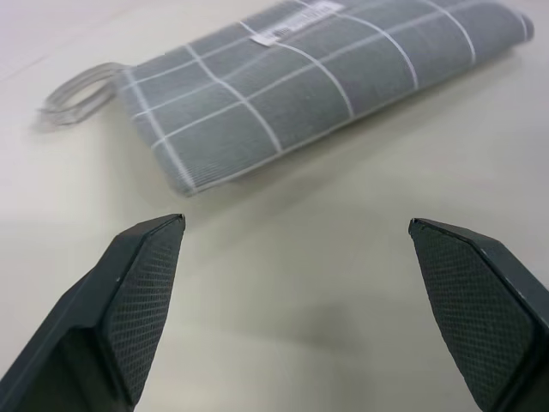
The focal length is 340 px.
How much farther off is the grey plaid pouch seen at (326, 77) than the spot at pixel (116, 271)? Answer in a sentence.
It's 0.088 m farther away.

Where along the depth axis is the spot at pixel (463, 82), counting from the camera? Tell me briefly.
0.171 m from the camera.

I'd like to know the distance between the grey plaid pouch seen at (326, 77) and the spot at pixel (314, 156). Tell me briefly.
About 0.036 m.

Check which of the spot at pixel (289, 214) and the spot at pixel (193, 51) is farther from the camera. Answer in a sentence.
The spot at pixel (193, 51) sits farther back.

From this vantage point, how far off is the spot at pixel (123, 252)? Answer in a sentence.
That's 0.068 m.

